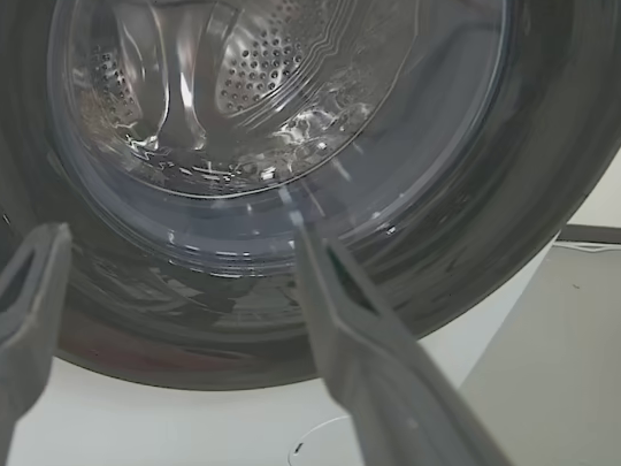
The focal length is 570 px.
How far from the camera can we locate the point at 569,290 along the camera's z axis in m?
1.060

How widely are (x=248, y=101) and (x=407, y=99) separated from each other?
12.1cm

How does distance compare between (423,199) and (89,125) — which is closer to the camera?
(89,125)

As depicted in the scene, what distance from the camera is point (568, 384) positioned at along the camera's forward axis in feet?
2.871

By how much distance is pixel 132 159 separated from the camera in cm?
35.8

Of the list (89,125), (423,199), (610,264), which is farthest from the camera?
(610,264)

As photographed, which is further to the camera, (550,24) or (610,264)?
(610,264)

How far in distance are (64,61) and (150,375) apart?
0.758 feet

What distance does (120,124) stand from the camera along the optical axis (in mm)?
341

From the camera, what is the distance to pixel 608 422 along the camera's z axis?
84.5 cm

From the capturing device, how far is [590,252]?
3.905 ft

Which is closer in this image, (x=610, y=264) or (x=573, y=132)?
(x=573, y=132)

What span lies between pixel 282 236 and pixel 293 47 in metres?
0.140

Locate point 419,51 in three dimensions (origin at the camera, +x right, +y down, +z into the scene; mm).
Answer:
(76, -129, 408)

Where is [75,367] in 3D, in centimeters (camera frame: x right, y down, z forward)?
(-18.1, 10.6, 41.9)

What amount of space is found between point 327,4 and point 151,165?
0.159 metres

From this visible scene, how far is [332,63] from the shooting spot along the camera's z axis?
392 mm

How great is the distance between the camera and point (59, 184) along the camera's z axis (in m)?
0.321

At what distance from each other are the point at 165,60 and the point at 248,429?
14.56 inches

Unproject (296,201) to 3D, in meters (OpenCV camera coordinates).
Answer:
(-0.013, -0.024, 0.438)

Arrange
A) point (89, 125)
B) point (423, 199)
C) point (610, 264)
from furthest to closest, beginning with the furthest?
point (610, 264) > point (423, 199) > point (89, 125)

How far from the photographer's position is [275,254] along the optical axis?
425 millimetres

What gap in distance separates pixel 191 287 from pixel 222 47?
6.62 inches
